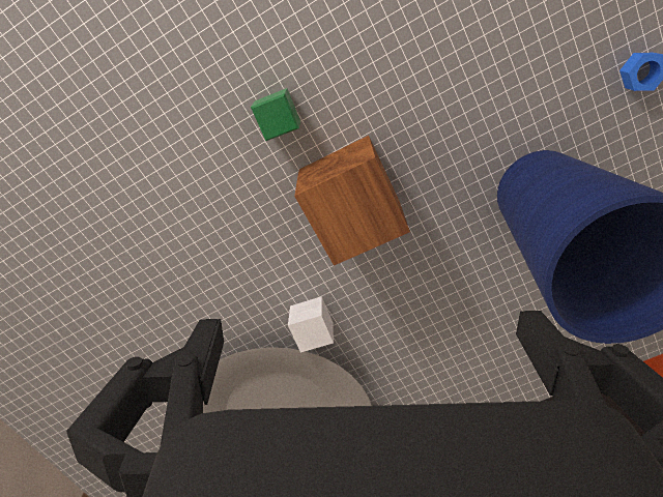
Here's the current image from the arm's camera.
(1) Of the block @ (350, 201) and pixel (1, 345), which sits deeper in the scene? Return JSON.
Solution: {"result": "pixel (1, 345)"}
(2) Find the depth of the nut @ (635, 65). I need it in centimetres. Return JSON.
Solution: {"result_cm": 27.8}
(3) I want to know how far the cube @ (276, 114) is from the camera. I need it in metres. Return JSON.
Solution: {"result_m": 0.279}
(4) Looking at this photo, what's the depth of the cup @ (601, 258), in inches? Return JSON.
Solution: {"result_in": 11.1}
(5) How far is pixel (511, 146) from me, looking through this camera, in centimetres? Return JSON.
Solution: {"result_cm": 30.9}
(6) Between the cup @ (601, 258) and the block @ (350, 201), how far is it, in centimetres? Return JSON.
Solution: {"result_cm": 14.4}
